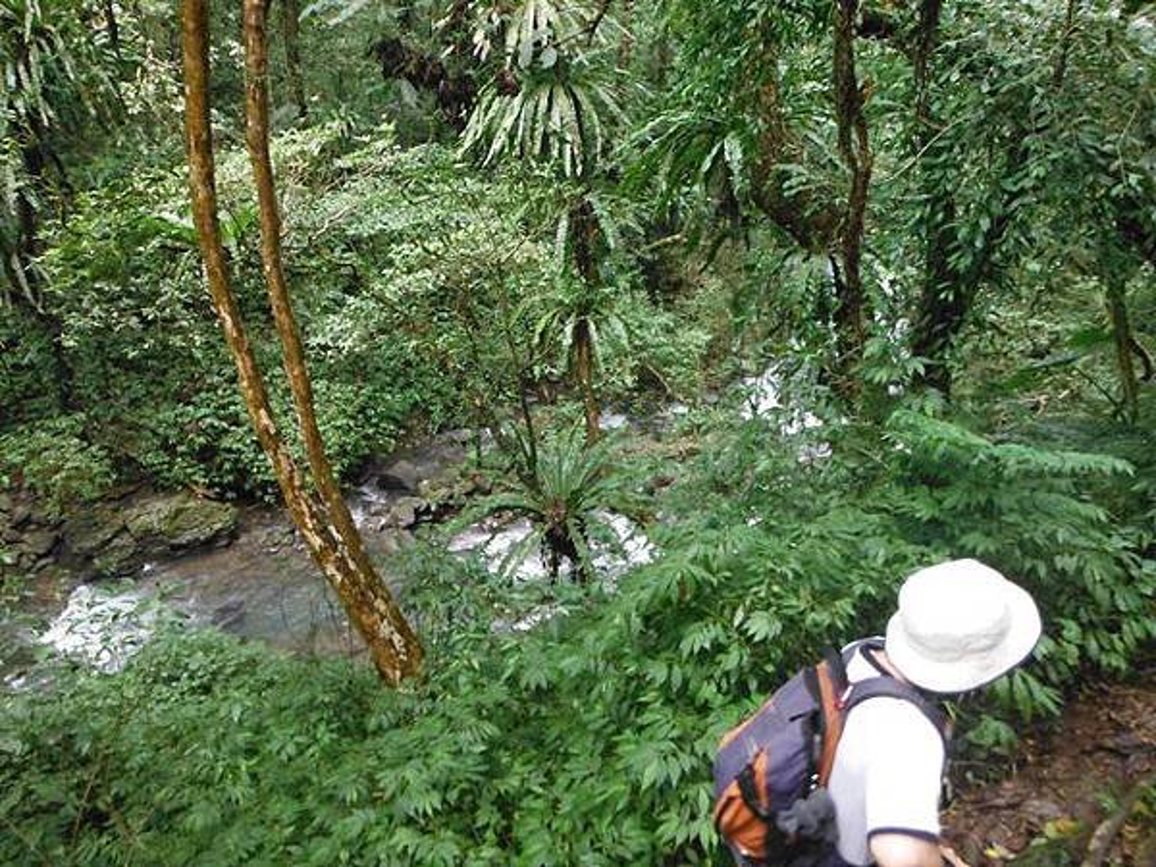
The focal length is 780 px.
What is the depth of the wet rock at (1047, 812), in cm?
257.4
